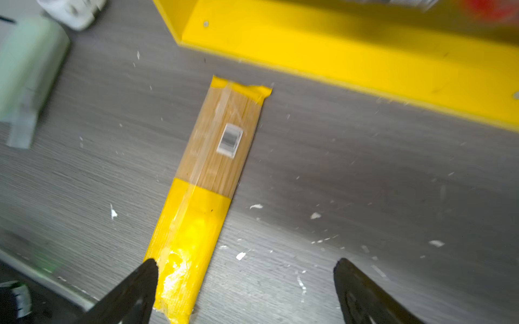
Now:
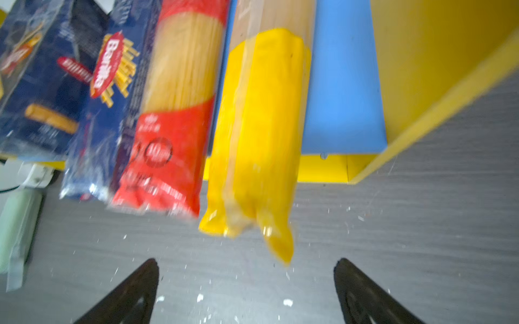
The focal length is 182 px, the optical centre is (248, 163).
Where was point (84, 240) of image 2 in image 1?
[139, 114]
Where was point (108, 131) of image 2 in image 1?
out of view
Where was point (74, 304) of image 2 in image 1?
[117, 188]
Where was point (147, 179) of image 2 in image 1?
out of view
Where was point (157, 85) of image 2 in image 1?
out of view
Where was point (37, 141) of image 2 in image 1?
out of view
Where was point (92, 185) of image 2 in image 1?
out of view
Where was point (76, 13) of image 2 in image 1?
out of view
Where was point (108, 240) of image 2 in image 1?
[178, 122]
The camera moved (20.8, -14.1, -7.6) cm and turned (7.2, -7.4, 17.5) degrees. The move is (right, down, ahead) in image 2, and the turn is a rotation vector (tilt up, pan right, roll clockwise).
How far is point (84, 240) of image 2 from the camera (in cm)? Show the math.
In image 1: (139, 114)
Lens distortion: small
Without the rotation = (139, 114) rotated by (-7.2, 7.4, -17.5) degrees = (164, 168)
Disparity in x = 164 - 84 = 80 px
Pixels from centre = 164 - 248 = -84 px
Depth = (focal length · move right - pixels from centre · move ahead) / disparity = (182 · 20.8 - (-84) · (-7.6)) / 80 = (3785.6 - 638.4) / 80 = 3147.2 / 80 = 39.3 cm
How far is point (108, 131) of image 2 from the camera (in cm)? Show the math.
In image 1: out of view, so can't triangulate
Estimated depth ≈ 17.2 cm
